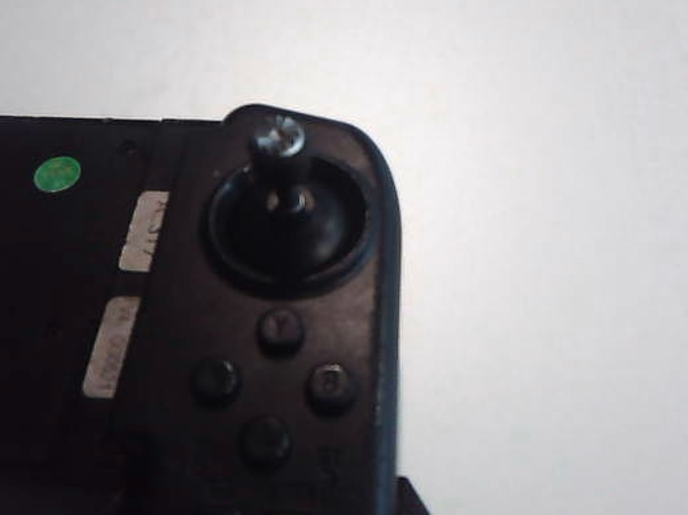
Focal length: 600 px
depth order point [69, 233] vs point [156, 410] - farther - Point [69, 233]
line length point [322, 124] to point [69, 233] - 5.7cm
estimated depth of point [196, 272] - 9.9cm
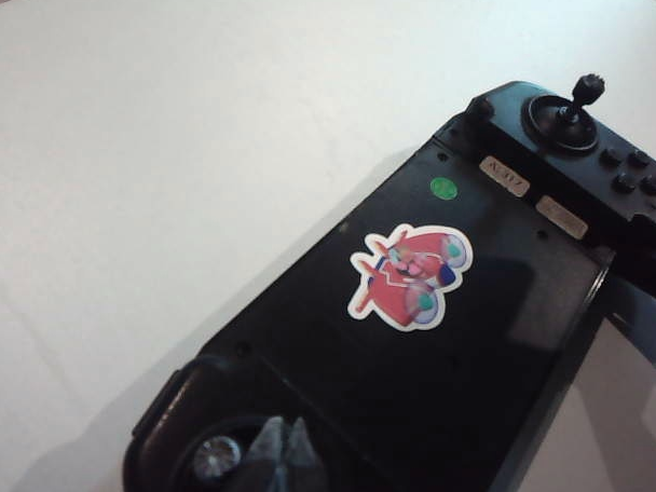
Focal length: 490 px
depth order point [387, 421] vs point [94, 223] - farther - Point [94, 223]
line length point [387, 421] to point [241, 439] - 3.8cm
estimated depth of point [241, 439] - 11.0cm
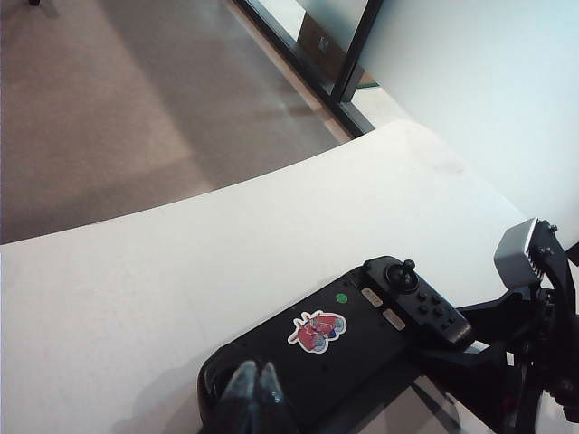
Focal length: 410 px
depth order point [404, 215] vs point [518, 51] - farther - Point [518, 51]
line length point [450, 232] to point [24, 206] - 106.7cm
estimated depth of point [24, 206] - 107.4cm
